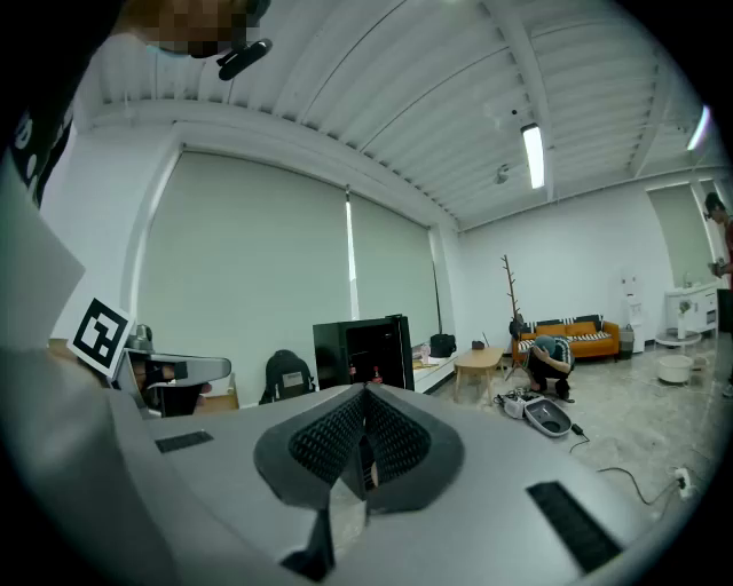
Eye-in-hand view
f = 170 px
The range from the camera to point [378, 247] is 6.8 feet.
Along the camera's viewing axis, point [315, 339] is 3.3 feet out.
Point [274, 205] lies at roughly 4.3 feet from the camera.
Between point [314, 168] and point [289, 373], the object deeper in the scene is point [314, 168].
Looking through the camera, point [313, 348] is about 4.6 feet away.
